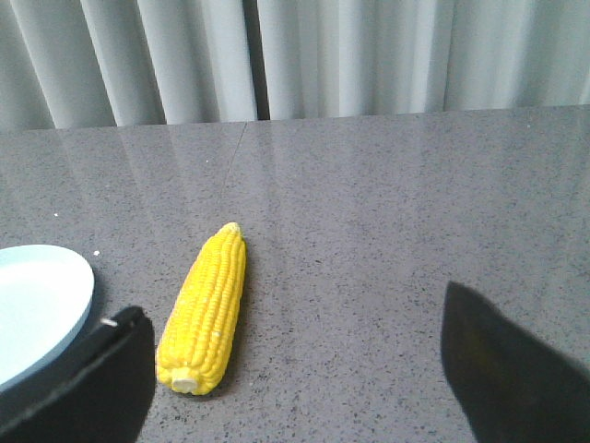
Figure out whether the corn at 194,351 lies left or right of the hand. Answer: left
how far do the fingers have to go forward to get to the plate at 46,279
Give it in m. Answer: 0.288 metres
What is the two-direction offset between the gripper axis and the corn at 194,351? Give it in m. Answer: 0.070 metres to the left, then 0.126 metres down
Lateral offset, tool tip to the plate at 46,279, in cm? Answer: 24.0 centimetres to the left
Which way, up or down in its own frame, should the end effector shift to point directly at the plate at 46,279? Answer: down
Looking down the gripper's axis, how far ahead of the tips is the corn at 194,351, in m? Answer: 0.157 metres
